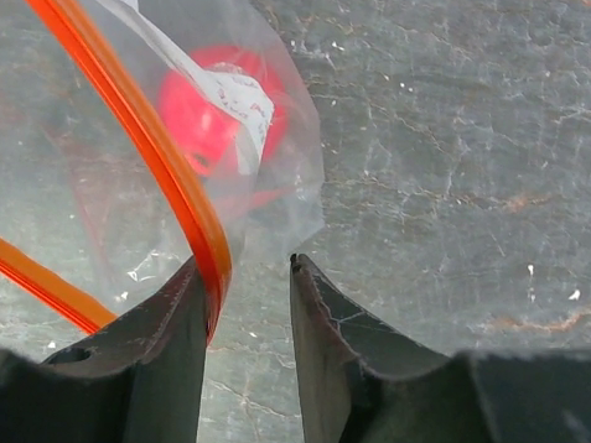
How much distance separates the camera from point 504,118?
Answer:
around 39.4 cm
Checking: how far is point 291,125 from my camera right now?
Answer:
around 35.9 cm
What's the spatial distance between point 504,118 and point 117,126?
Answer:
around 29.9 cm
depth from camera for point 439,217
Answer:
around 39.2 cm
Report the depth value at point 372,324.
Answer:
around 9.4 cm
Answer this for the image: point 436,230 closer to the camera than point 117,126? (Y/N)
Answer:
N
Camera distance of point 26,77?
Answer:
around 32.0 cm
